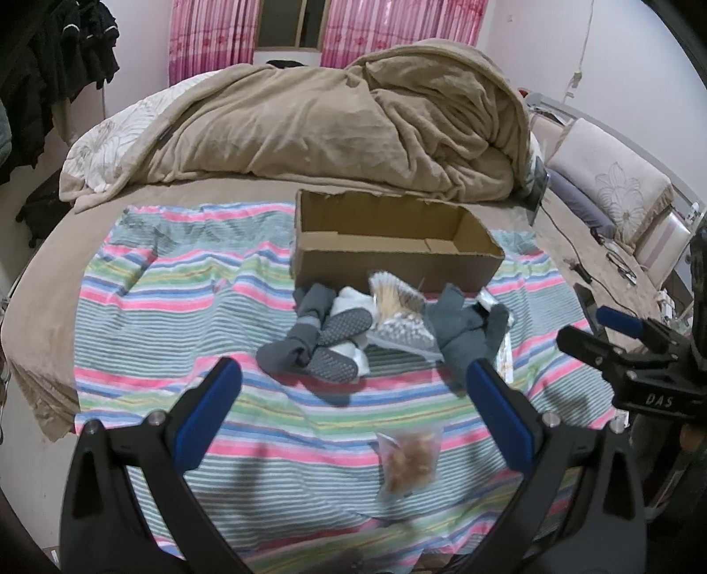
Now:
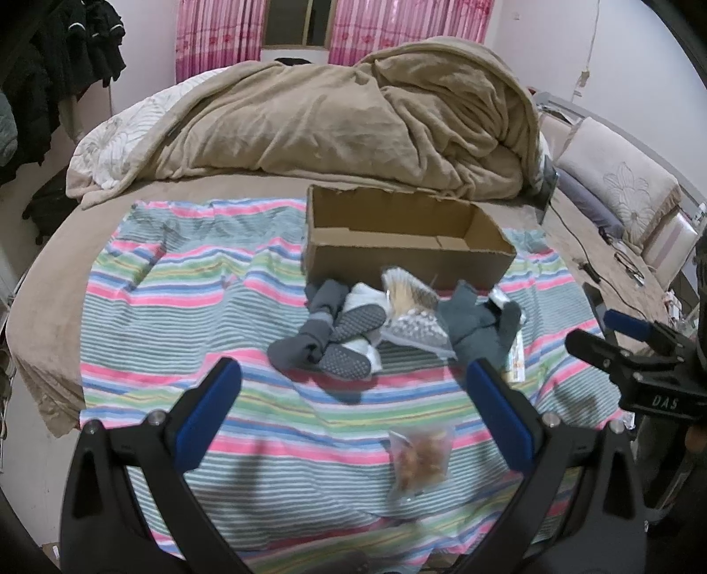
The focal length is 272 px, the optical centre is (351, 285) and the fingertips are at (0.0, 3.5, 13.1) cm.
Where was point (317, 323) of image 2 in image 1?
[305, 327]
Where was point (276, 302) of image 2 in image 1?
[265, 306]
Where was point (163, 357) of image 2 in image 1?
[155, 361]
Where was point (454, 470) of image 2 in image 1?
[443, 471]
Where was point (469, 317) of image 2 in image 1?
[456, 320]
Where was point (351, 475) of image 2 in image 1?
[341, 476]
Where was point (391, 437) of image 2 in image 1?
[379, 439]
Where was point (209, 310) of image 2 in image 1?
[199, 314]
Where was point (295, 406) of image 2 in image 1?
[284, 409]
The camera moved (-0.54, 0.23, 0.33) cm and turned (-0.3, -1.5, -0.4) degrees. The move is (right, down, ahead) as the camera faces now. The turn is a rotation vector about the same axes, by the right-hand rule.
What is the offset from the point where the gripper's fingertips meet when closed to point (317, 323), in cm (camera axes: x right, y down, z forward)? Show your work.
Match in image 1: (305, 327)
Lens distortion: small
Without the rotation = (305, 327) rotated by (0.3, 1.5, 0.4) degrees = (312, 325)
Disparity in x = 312 - 317 = -5 px, too small to triangulate
Depth: about 23.2 cm
Right of the camera = (x - centre x) * depth / focal length = (317 - 351) * 23.2 / 272 = -2.9 cm
Down from the camera = (y - centre y) * depth / focal length = (323 - 285) * 23.2 / 272 = 3.2 cm
Offset = (right, down, depth) - fingertips = (-2.9, 3.2, 23.2) - (0.0, 3.5, 13.1) = (-2.9, -0.3, 10.1) cm
Between the fingers? no
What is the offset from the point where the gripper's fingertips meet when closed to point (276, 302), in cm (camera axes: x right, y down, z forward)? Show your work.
Match in image 1: (265, 306)
Lens distortion: small
Without the rotation = (265, 306) rotated by (0.3, 1.5, 0.4) degrees = (273, 304)
Disparity in x = 273 - 276 = -3 px, too small to triangulate
Depth: about 27.4 cm
Right of the camera = (x - centre x) * depth / focal length = (276 - 351) * 27.4 / 272 = -7.6 cm
Down from the camera = (y - centre y) * depth / focal length = (302 - 285) * 27.4 / 272 = 1.7 cm
Offset = (right, down, depth) - fingertips = (-7.6, 1.7, 27.4) - (0.0, 3.5, 13.1) = (-7.6, -1.8, 14.3) cm
Between the fingers? no
